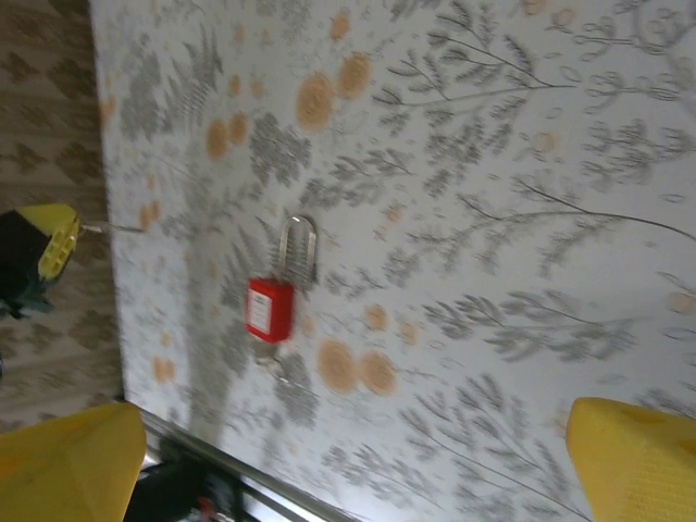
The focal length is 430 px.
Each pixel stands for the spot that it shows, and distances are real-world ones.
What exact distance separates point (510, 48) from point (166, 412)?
564 mm

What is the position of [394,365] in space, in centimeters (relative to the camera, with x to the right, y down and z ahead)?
(2.8, 6.8, 27.4)

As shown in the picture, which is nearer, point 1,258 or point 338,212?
point 338,212

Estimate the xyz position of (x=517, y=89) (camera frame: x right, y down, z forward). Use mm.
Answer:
(81, -84, 206)

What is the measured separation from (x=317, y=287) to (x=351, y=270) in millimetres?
40

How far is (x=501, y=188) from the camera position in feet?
0.706

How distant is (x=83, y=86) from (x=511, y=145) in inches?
30.74

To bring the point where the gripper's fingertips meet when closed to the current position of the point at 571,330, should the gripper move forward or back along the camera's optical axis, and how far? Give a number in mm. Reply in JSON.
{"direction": "forward", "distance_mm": 103}

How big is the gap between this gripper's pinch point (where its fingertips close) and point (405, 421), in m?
0.193

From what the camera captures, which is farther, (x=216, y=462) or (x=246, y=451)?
(x=216, y=462)

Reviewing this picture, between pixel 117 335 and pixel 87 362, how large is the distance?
6.2 centimetres

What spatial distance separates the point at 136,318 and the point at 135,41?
14.77 inches

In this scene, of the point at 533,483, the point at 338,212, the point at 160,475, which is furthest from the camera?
the point at 160,475

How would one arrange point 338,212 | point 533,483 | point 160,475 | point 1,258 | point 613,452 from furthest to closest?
point 160,475 > point 1,258 > point 338,212 > point 533,483 > point 613,452

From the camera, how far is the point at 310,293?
0.328 m

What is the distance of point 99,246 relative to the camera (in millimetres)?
725

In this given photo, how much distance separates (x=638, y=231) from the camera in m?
0.175

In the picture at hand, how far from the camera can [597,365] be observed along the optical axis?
0.621 ft

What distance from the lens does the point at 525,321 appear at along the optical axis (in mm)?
211

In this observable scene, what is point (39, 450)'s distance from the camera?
0.232 feet

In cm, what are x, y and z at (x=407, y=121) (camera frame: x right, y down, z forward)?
(3.3, -8.3, 25.3)

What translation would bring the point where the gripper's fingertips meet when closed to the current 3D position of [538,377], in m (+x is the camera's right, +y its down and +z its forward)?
(0.092, 0.022, 0.115)

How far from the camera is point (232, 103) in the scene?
390mm

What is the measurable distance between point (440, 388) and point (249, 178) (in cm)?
24.3

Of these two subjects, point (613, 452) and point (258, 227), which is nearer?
point (613, 452)

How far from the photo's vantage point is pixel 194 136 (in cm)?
44.7

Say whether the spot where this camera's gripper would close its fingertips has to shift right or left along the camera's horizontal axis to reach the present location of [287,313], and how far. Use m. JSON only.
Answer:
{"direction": "left", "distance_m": 0.052}
